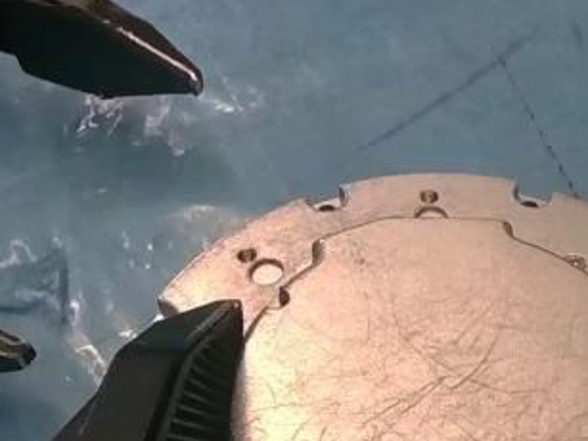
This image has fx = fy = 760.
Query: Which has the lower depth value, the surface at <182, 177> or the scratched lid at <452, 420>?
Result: scratched lid at <452, 420>
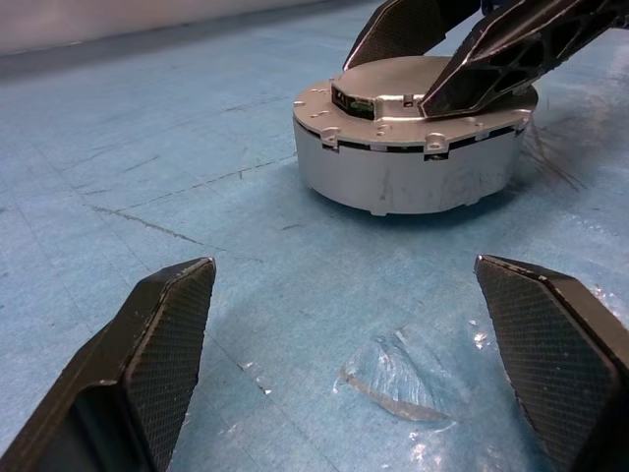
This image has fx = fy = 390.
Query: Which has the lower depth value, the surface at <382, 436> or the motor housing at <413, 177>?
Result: surface at <382, 436>
